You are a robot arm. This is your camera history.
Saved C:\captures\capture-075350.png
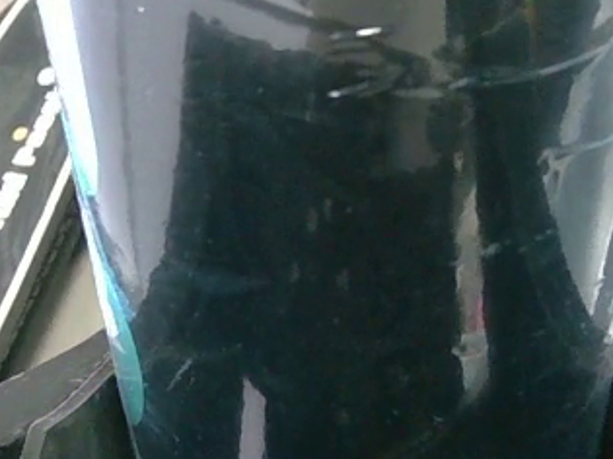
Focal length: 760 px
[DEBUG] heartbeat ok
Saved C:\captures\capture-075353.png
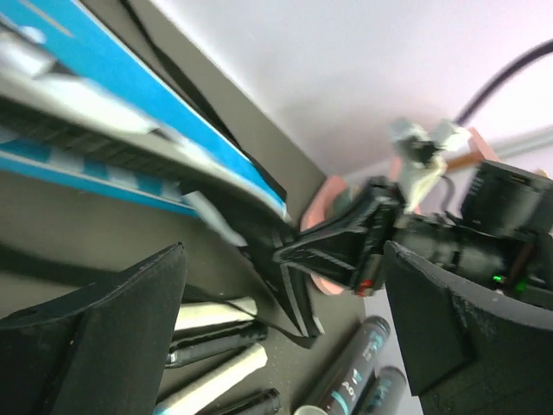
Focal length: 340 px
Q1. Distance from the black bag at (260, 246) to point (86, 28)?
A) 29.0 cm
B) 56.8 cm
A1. A)

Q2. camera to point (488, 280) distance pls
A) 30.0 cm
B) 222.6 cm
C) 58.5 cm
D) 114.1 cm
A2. A)

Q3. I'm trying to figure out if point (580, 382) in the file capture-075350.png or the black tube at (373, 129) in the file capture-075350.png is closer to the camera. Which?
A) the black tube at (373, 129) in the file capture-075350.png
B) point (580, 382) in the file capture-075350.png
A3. A)

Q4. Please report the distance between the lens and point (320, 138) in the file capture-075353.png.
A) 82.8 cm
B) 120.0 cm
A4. A)

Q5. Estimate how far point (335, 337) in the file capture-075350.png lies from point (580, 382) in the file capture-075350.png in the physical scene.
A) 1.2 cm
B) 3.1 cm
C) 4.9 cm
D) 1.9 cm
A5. B)

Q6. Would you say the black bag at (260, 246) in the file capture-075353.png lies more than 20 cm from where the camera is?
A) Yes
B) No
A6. A)

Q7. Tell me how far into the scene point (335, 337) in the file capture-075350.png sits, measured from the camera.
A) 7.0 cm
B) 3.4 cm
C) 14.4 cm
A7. A)

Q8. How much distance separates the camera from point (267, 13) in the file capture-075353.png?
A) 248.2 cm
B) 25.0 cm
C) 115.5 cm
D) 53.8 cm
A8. D)

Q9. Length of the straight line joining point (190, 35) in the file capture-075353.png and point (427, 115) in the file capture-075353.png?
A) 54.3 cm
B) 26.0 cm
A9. A)

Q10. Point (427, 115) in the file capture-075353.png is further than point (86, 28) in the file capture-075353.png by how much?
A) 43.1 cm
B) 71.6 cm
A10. A)

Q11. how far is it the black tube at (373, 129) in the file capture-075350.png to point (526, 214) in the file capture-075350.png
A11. 1.7 cm

